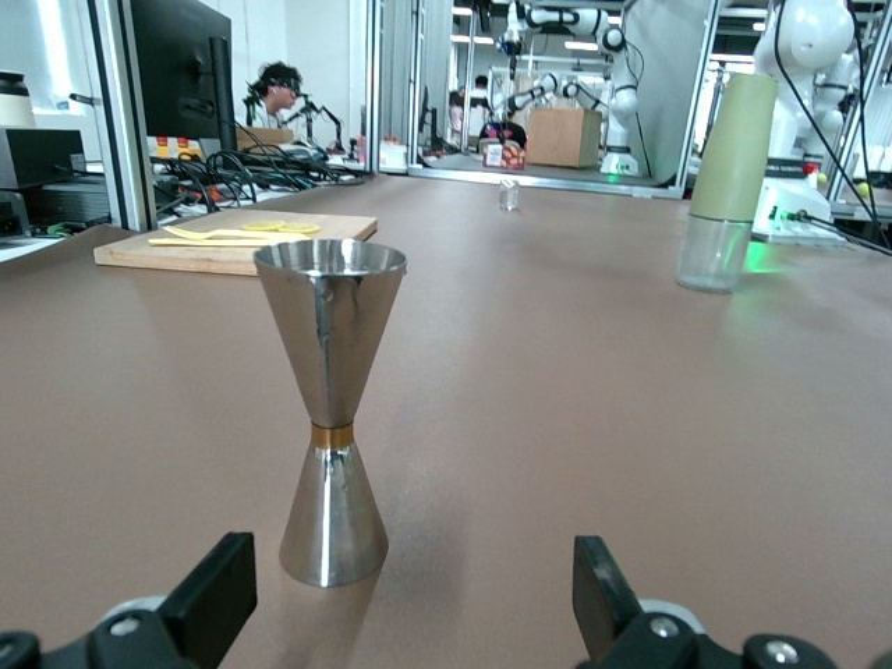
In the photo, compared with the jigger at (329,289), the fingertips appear lower.
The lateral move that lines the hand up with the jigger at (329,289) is 0.9 in left.
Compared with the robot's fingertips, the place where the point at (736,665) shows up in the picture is lower.
